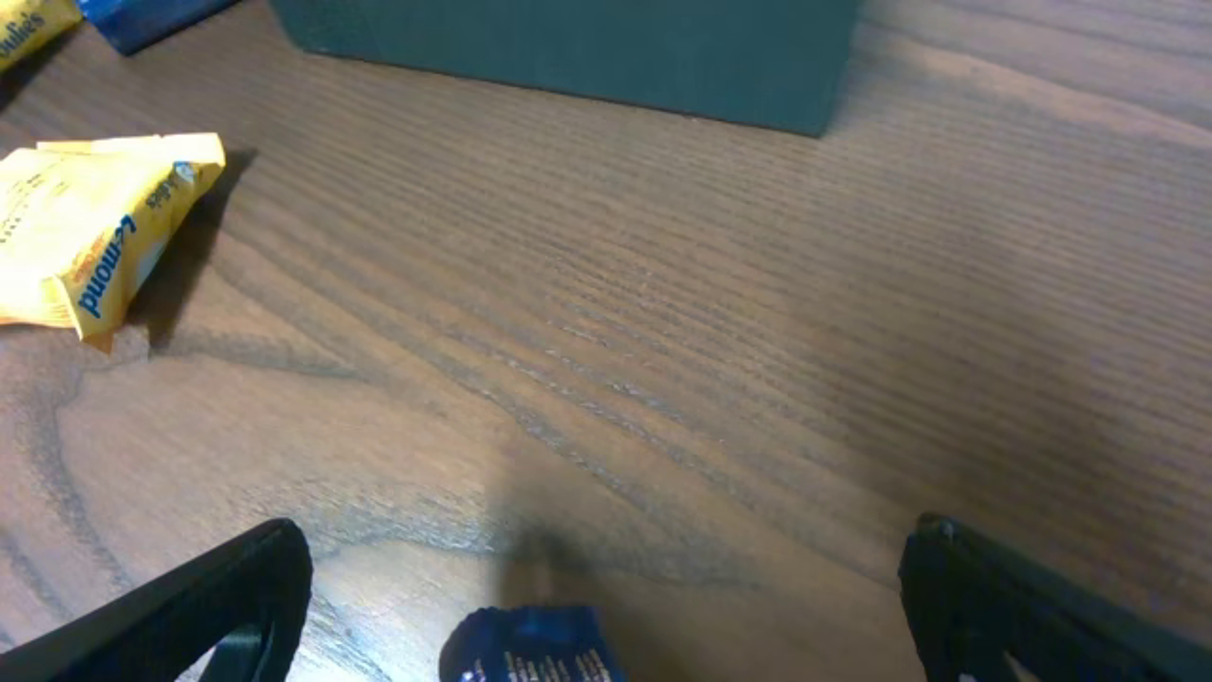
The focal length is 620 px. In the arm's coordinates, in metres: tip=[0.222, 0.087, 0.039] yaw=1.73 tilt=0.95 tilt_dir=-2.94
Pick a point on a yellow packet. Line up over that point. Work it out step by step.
Yellow packet: pixel (99, 197)
Going straight down, the gripper lands at: (615, 603)
Gap right in the picture ≈ -0.146 m
Gap up in the picture ≈ 0.105 m
Picture right, in the arm's axes = (cos(yaw), sin(yaw)) = (cos(1.73), sin(1.73)) = (-0.159, 0.987)
Picture up, in the arm's axes = (-sin(yaw), cos(yaw)) = (-0.987, -0.159)
Move = gap right * picture right + gap up * picture up = -0.146 * (-0.159, 0.987) + 0.105 * (-0.987, -0.159) = (-0.080, -0.161) m
Target = tip + move = (0.222, 0.087) + (-0.080, -0.161) = (0.142, -0.074) m
Length of the move = sqrt((-0.080)^2 + (-0.161)^2) = 0.180 m
Lined up already (within 0.02 m)? 0.180 >= 0.02, so no
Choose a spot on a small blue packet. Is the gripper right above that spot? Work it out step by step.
Small blue packet: pixel (533, 643)
Going straight down, the gripper lands at: (615, 603)
Gap right in the picture ≈ -0.015 m
Gap up in the picture ≈ -0.010 m
Picture right, in the arm's axes = (cos(yaw), sin(yaw)) = (cos(1.73), sin(1.73)) = (-0.159, 0.987)
Picture up, in the arm's axes = (-sin(yaw), cos(yaw)) = (-0.987, -0.159)
Move = gap right * picture right + gap up * picture up = -0.015 * (-0.159, 0.987) + (-0.010) * (-0.987, -0.159) = (0.012, -0.013) m
Target = tip + move = (0.222, 0.087) + (0.012, -0.013) = (0.234, 0.074) m
Length of the move = sqrt(0.012^2 + (-0.013)^2) = 0.018 m
Lined up (within 0.02 m)? 0.018 < 0.02, so yes
